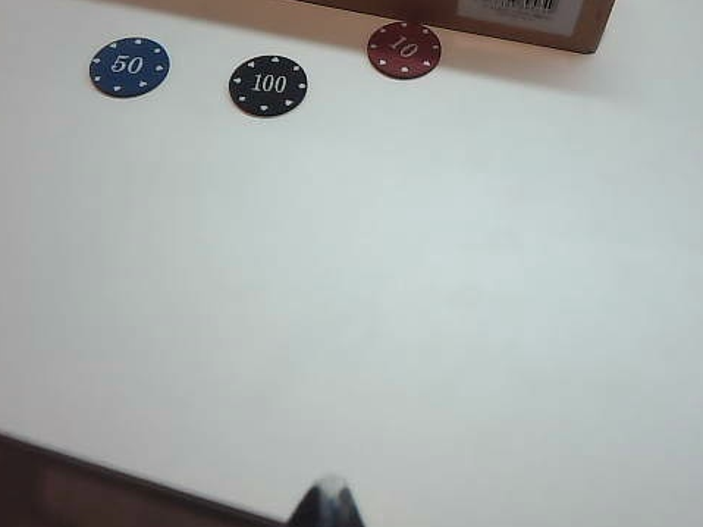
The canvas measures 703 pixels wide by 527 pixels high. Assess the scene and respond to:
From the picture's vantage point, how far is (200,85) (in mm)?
332

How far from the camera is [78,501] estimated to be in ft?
0.802

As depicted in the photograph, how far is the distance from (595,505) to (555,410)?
35 mm

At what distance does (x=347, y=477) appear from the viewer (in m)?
0.244

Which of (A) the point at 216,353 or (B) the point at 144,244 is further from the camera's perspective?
(B) the point at 144,244

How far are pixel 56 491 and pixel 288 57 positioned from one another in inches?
8.61

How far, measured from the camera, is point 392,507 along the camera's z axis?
0.239 meters

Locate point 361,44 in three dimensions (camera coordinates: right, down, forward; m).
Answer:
(0.005, -0.114, 0.343)

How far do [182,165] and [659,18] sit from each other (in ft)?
0.855

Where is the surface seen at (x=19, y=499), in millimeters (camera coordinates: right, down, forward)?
(-115, 82, 245)

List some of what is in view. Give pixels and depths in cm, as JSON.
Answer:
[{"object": "blue chip", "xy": [129, 68], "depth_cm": 33.6}]

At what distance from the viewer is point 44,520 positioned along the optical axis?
9.51 inches

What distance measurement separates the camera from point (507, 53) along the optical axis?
1.107ft

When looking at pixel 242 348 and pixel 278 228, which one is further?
pixel 278 228

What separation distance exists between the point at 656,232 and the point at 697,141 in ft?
0.192

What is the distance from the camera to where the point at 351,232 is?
29.1 cm

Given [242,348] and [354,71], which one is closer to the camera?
[242,348]

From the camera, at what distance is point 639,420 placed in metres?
0.250
